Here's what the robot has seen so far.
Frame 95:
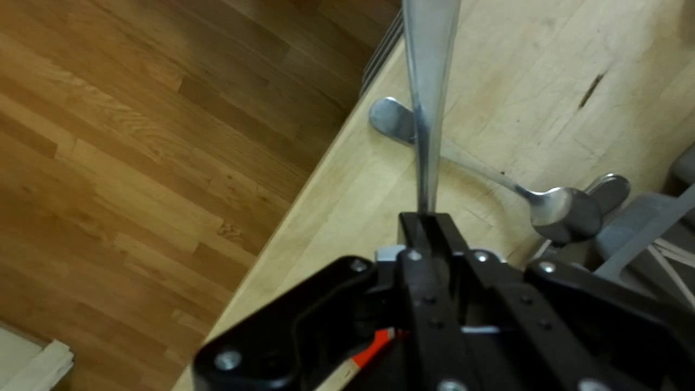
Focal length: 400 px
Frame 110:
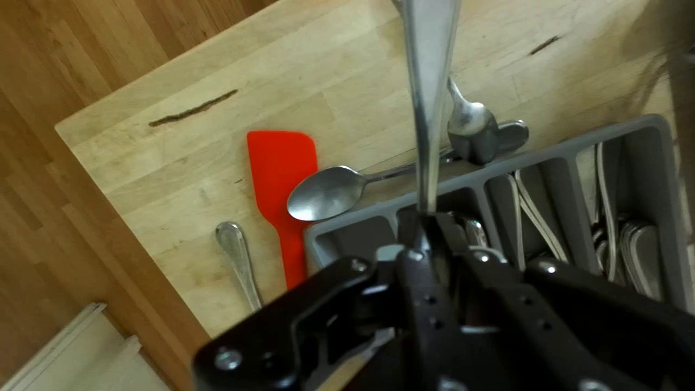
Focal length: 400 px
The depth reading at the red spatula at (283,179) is 32.7 centimeters.
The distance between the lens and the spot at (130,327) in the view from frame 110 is 165.4 centimeters.
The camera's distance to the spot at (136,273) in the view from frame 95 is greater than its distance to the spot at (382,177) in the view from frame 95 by 111.3 centimeters.
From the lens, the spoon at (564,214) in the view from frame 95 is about 24.7 centimeters away.
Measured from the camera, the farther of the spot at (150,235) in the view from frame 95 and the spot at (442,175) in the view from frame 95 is the spot at (150,235) in the view from frame 95.
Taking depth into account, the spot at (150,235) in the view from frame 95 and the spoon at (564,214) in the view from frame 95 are 132.7 centimeters apart.
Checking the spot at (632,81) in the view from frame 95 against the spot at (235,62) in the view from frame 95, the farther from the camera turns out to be the spot at (235,62) in the view from frame 95.
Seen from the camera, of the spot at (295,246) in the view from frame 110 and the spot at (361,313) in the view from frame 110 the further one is the spot at (295,246) in the view from frame 110.
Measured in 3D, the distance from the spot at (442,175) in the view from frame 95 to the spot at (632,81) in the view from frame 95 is 11.7 centimeters.
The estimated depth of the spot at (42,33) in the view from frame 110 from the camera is 121.2 centimeters.
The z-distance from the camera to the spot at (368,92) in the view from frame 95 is 23.3 centimeters.
